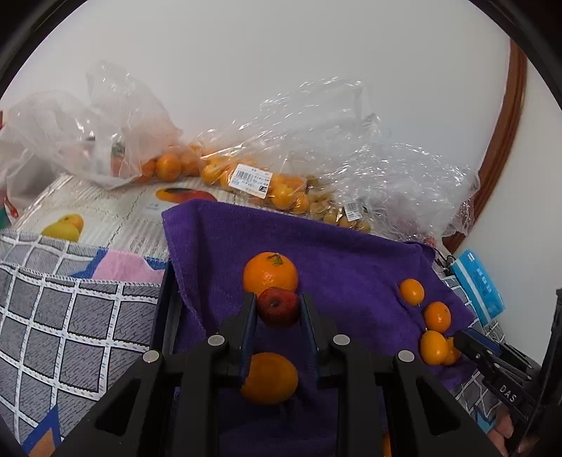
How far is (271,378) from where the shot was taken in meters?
0.100

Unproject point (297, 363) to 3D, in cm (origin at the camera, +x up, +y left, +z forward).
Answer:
(-8.4, -1.5, 13.7)

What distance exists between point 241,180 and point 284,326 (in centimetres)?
22.6

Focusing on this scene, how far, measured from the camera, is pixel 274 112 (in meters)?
0.270

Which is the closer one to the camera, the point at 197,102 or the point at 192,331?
the point at 192,331

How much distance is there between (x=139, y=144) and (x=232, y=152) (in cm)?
13.7

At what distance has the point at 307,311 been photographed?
100 millimetres

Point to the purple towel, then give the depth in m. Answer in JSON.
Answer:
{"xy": [351, 266], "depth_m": 0.248}

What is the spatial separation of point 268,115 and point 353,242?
0.698 feet

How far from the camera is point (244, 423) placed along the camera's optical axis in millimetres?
92

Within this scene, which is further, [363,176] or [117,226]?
[363,176]

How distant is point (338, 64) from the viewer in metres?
0.264

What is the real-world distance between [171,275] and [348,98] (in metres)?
0.298

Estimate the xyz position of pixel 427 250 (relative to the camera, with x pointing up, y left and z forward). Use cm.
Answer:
(-1.0, -26.0, 30.7)

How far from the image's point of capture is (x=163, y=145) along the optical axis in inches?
9.16

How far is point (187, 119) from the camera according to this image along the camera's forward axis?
297 millimetres

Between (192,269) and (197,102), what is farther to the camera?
(197,102)

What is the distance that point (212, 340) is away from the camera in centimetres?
7.6
